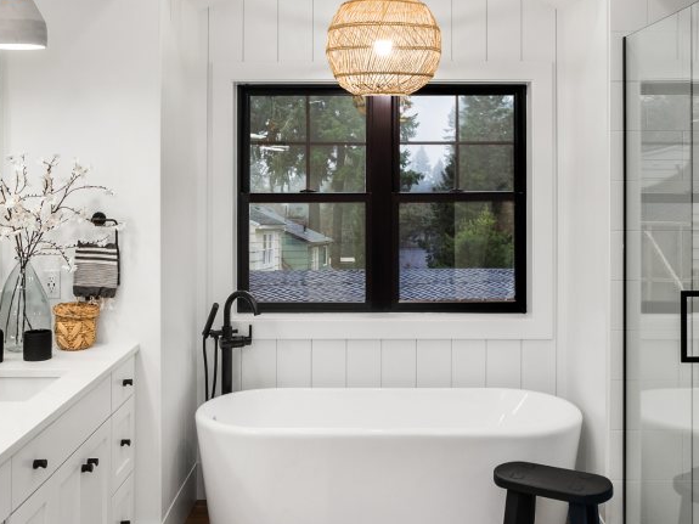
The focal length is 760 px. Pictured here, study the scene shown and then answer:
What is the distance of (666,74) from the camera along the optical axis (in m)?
2.43

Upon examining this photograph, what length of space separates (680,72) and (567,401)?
4.80ft

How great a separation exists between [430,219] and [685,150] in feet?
4.75

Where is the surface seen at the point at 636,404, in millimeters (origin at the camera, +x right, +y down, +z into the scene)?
(1067, 528, 2764)

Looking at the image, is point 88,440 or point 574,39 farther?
point 574,39

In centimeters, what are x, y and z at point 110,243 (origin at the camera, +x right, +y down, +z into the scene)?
(-90, -7, 290)

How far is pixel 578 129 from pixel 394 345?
1.29 metres

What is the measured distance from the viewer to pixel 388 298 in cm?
361

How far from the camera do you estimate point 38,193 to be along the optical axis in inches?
114

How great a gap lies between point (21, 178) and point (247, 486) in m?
1.42

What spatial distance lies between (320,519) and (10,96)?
1974 mm

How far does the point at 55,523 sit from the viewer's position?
2.12 meters

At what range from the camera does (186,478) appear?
3.46m

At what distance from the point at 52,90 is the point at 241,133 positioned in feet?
3.04

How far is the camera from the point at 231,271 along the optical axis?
359cm

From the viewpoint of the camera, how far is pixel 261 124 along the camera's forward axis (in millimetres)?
3618

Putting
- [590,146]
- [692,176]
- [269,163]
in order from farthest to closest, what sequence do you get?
[269,163], [590,146], [692,176]

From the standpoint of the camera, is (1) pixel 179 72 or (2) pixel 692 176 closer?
(2) pixel 692 176

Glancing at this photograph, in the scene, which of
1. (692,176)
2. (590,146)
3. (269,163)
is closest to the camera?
(692,176)

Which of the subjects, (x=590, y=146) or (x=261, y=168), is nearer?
(x=590, y=146)

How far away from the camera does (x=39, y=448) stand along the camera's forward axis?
1.99 m

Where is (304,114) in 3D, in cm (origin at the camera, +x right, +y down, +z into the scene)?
(-21, -70, 360)

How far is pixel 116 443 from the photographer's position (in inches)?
106
